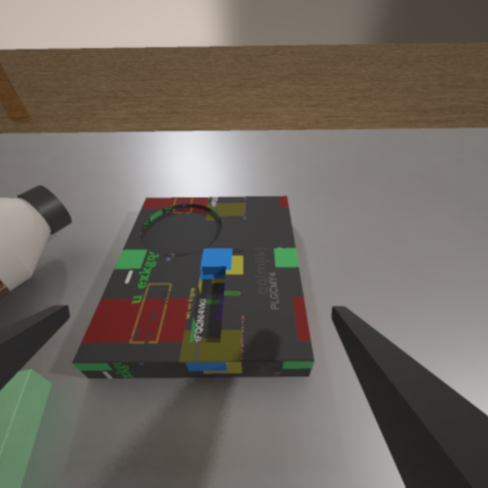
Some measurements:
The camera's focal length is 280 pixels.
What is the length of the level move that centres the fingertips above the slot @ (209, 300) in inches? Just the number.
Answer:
0.9
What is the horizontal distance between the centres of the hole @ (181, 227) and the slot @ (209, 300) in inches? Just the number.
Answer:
2.4
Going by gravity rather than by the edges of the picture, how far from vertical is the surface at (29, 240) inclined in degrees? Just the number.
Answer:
3
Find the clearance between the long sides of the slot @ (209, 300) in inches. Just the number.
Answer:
0.6
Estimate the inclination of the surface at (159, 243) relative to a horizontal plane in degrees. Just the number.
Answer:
0
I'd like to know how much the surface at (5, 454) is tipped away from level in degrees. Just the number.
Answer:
89
